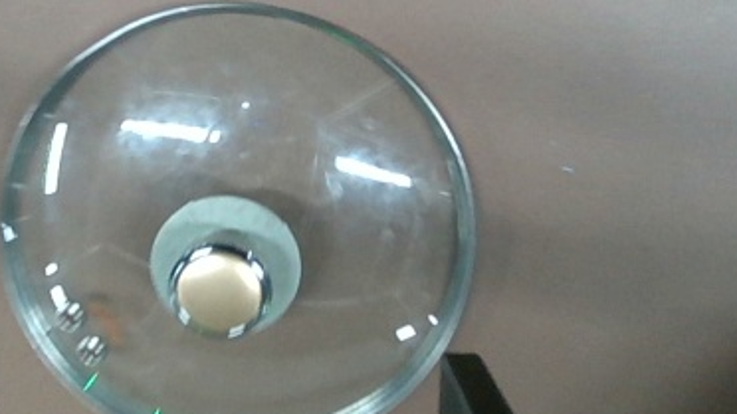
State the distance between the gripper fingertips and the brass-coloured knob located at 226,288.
17.5 centimeters

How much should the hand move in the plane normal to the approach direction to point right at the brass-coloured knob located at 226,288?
0.6 centimeters to the left; 3.4 centimeters down

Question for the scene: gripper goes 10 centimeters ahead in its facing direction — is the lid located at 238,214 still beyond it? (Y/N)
Y

